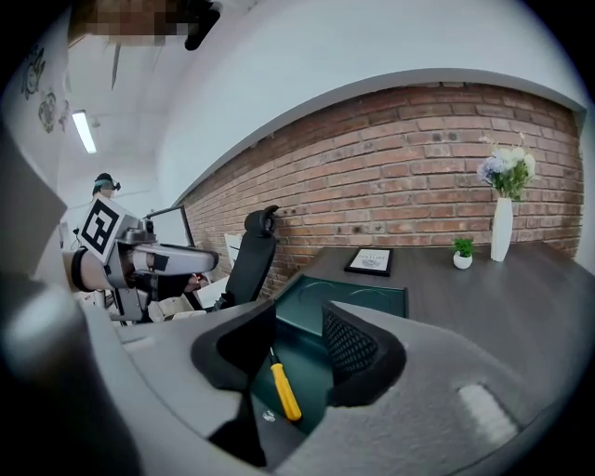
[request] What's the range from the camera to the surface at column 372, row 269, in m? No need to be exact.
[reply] 0.4 m
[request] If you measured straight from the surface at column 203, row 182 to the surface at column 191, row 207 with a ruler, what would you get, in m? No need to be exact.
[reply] 0.6 m
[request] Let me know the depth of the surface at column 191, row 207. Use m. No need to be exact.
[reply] 1.7 m
